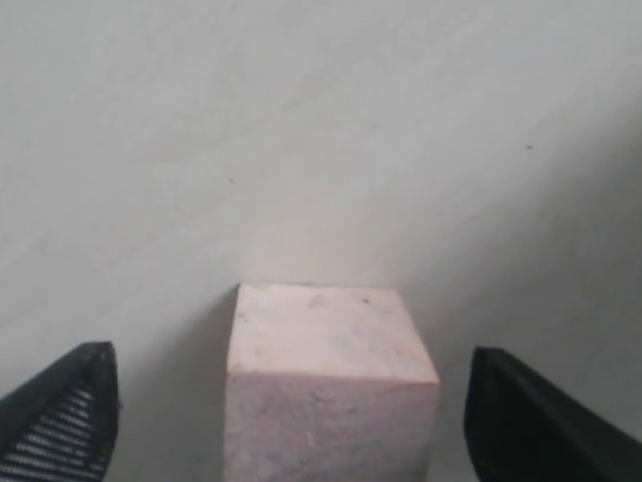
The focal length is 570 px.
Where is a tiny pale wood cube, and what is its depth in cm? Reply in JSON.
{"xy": [325, 402], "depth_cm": 9.9}
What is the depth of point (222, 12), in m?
0.117
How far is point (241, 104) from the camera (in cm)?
12.2
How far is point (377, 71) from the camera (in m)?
0.121
